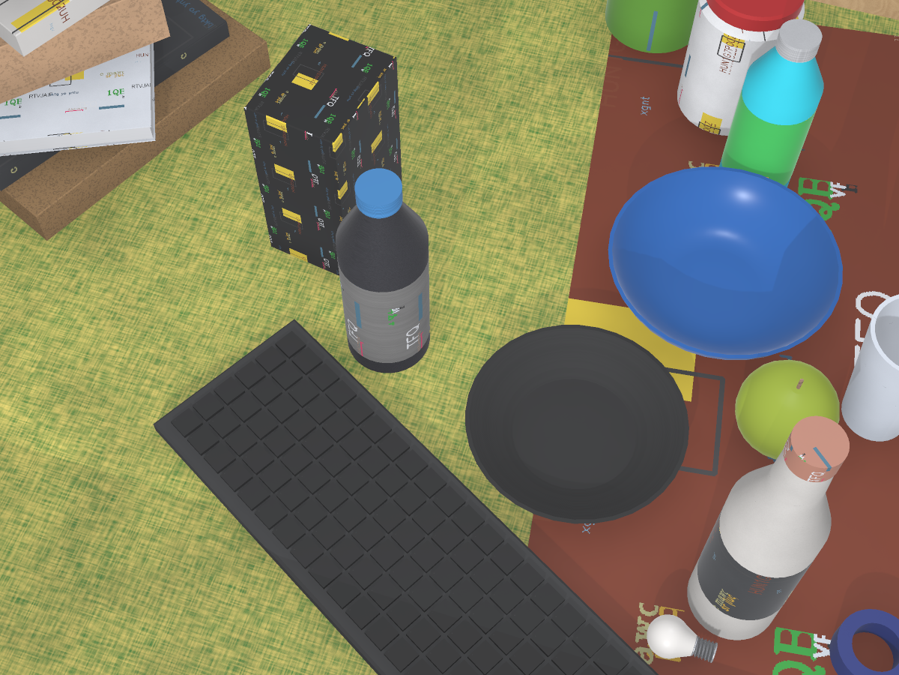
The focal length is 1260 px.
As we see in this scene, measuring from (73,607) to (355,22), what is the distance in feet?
1.848

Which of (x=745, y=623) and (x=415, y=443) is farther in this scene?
(x=415, y=443)

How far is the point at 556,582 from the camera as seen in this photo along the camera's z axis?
0.837 m

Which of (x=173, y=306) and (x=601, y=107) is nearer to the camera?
(x=173, y=306)

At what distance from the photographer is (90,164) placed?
3.263ft

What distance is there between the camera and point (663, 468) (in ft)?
2.871

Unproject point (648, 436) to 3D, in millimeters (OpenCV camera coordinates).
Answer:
(142, 70, 900)

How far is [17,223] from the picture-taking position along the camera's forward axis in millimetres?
1005

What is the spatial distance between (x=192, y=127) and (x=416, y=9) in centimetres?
23.2

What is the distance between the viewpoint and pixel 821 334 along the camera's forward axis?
95.4 cm

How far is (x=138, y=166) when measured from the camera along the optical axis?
1.030m

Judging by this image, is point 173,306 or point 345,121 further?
point 173,306

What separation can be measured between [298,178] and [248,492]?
22.3 centimetres

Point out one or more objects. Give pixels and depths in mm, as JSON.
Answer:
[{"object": "box", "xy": [321, 138], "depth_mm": 841}, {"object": "bowl", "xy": [725, 262], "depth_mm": 983}]

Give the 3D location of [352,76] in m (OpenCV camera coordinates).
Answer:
(-0.067, -0.180, 0.870)

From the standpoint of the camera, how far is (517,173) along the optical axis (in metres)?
1.034

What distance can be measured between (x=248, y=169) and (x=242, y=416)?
9.41 inches

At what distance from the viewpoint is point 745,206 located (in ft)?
3.248
